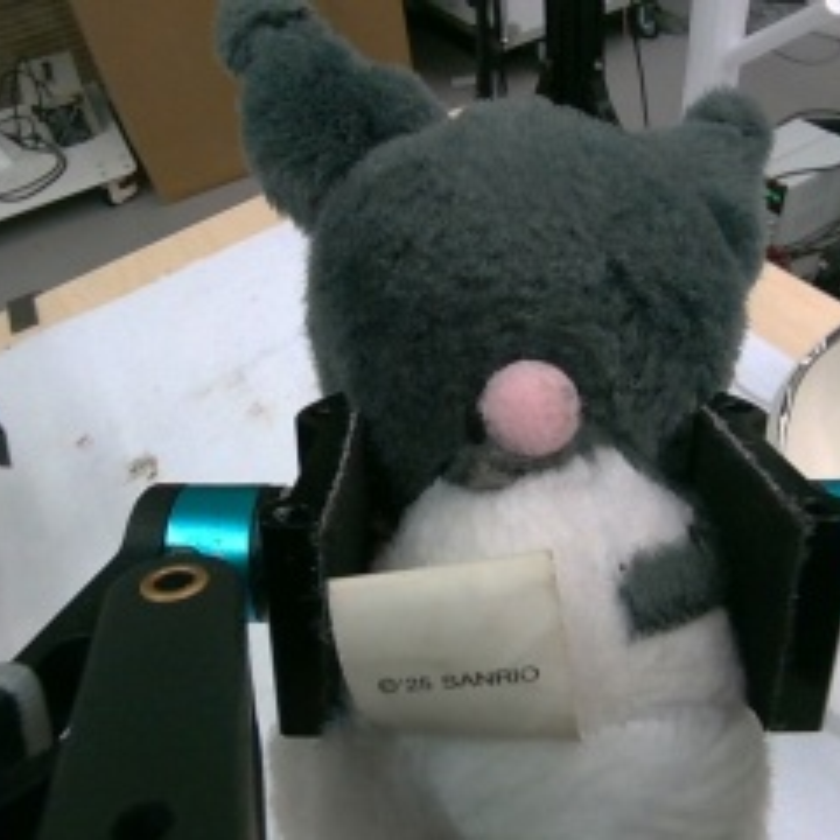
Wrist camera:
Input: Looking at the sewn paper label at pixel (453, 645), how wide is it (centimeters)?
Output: Close to 2.0cm.
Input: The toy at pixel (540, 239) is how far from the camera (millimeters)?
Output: Its depth is about 79mm.
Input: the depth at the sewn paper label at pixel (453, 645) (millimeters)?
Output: It's roughly 68mm from the lens.
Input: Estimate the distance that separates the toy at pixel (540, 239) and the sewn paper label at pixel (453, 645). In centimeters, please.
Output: Around 4.1cm, point to point.
